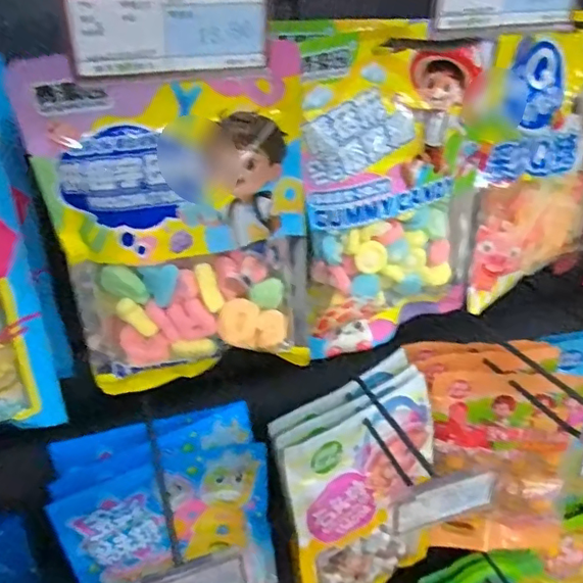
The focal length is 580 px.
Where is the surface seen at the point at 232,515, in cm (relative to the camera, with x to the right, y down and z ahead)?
(-5.3, 20.1, 52.2)

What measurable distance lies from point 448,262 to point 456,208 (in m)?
0.045

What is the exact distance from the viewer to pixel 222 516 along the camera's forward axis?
51.8cm

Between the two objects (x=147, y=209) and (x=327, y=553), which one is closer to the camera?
(x=147, y=209)

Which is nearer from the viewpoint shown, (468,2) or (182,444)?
(468,2)

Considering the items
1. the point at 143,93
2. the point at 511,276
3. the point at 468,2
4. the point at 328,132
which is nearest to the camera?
the point at 468,2

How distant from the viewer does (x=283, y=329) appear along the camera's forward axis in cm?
42.5

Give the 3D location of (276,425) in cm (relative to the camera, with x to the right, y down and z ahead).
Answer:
(-1.4, 12.4, 53.5)

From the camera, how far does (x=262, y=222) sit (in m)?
0.381

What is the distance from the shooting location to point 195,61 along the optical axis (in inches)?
9.30

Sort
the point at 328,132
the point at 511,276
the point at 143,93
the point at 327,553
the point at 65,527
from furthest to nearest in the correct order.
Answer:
the point at 327,553, the point at 511,276, the point at 65,527, the point at 328,132, the point at 143,93

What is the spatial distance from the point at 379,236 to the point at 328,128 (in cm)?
8.9

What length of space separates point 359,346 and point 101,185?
0.238 metres

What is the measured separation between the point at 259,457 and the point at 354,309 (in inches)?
6.56

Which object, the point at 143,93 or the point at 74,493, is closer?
the point at 143,93

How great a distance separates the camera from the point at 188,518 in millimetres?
504

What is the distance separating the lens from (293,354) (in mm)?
441

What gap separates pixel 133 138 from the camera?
1.123ft

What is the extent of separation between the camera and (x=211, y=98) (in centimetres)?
34.5

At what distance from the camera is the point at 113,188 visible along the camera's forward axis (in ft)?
1.170

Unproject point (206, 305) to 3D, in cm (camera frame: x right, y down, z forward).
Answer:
(-5.8, 1.0, 39.2)

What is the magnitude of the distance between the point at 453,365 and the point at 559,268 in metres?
0.148

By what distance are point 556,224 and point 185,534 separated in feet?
1.404
